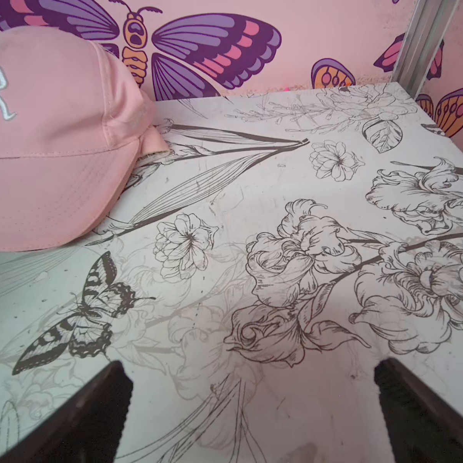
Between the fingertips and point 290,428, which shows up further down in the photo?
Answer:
point 290,428
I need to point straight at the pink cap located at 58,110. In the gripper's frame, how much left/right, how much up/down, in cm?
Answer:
left by 16.0 cm; up by 7.3 cm
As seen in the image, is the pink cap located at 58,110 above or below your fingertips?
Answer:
above
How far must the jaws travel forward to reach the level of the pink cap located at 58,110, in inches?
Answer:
6.6 in
